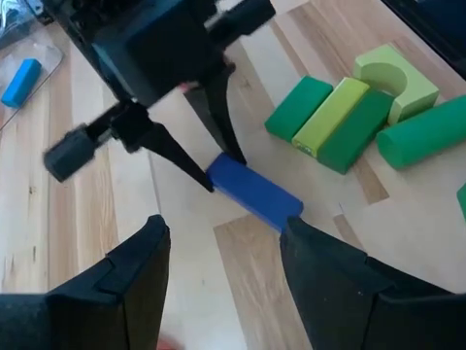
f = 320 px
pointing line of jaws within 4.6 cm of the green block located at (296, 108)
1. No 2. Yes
1
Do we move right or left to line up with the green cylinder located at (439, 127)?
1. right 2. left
1
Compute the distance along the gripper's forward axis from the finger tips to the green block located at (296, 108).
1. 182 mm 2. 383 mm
1
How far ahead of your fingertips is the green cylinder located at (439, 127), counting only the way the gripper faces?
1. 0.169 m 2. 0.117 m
2
